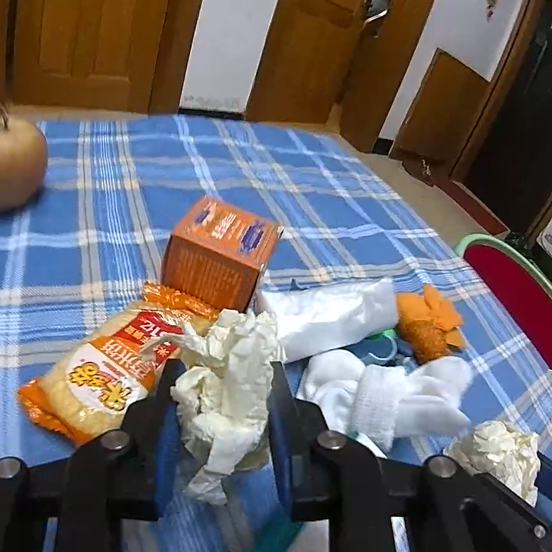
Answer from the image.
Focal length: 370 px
true width of the orange cardboard carton: 47 mm
farther of the orange snack packet at (82, 398) and the plaid cloth: the plaid cloth
